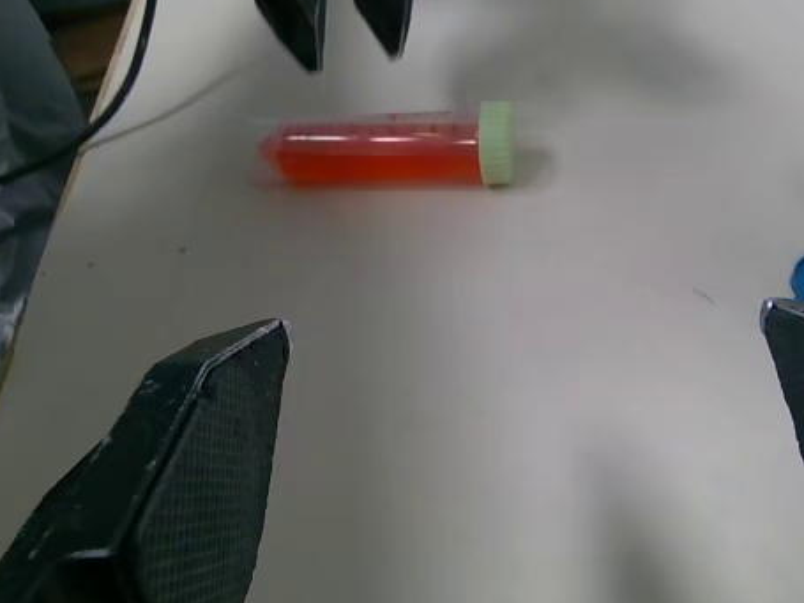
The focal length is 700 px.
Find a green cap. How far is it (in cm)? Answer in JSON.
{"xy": [495, 115], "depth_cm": 28.3}
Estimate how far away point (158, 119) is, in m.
0.35
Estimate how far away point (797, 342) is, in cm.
9.1
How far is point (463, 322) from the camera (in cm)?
24.3
